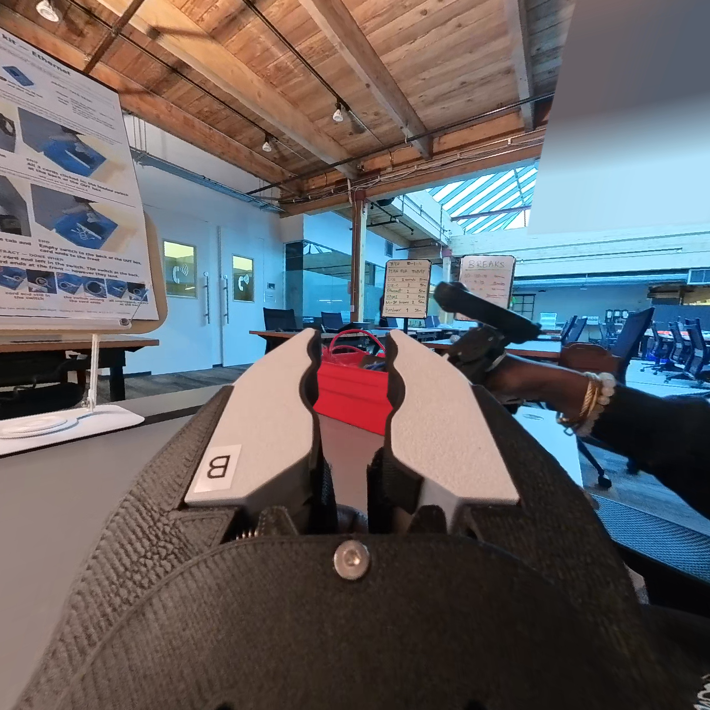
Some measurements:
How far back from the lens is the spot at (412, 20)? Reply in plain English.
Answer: Looking through the camera, the spot at (412, 20) is about 2.56 m away.
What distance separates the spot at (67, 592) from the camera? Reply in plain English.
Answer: The distance from the camera to the spot at (67, 592) is 0.18 m.
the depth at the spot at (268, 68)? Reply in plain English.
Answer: The spot at (268, 68) lies at roughly 3.12 m from the camera.
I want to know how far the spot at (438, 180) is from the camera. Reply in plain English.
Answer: Judging by eye, the spot at (438, 180) is 4.22 m from the camera.
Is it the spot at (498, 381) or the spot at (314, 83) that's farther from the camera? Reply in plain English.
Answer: Between the spot at (498, 381) and the spot at (314, 83), the more distant from the lens is the spot at (314, 83).
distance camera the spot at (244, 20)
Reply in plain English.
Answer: The depth of the spot at (244, 20) is 2.62 m.
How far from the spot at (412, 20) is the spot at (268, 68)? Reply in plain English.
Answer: Going straight from the spot at (268, 68) to the spot at (412, 20) covers 1.51 m.
